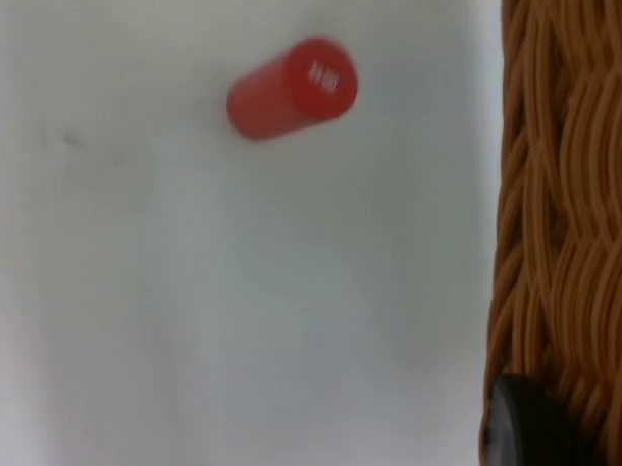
Query: Using depth, how far is the white table located at x=237, y=295 from the red cylinder located at x=294, y=86, in m?
Result: 0.093 meters
Query: Estimate the true distance between the spot at x=127, y=105 and the spot at x=141, y=330. I need it in m.
Result: 0.087 meters
Query: Range to the spot at x=300, y=403, in m?
Result: 0.270 meters
Query: Say whether the white table located at x=237, y=295 is located less than 0.37 meters from the camera that shot this. (yes/no)
Result: Yes
Query: ok so the spot at x=141, y=330 and the red cylinder located at x=294, y=86, which one is further away from the camera in this shot
Result: The spot at x=141, y=330
Query: Looking at this photo, what's the depth of the spot at x=138, y=192, in m?
Result: 0.243 meters
Query: What's the camera's distance to the spot at x=216, y=9, in m?
Result: 0.261 meters
